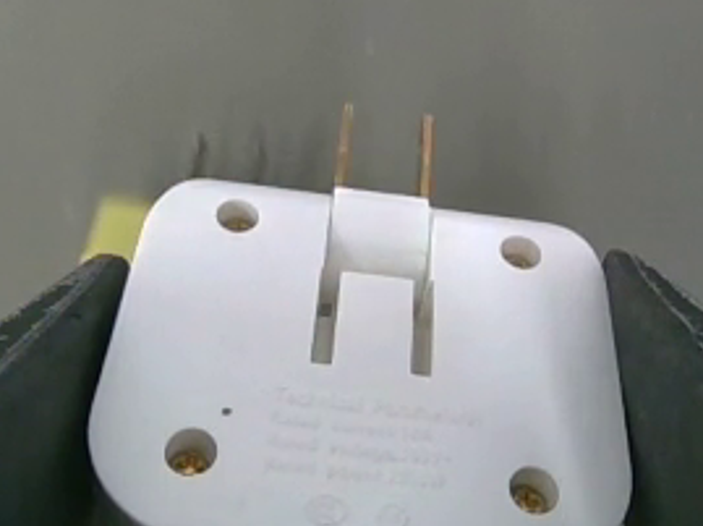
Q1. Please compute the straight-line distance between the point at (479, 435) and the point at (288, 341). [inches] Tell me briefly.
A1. Just about 1 inch.

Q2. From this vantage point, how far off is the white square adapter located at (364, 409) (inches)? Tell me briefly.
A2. 5 inches.

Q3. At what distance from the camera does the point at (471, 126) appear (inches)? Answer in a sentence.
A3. Its depth is about 8 inches.

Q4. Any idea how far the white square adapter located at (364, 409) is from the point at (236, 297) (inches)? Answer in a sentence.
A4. The distance is about 1 inch.

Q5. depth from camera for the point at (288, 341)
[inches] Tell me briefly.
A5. Estimated at 5 inches.

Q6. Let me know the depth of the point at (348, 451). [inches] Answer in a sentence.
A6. It's roughly 5 inches from the lens.

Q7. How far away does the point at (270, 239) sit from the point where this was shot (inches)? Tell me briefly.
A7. About 6 inches.

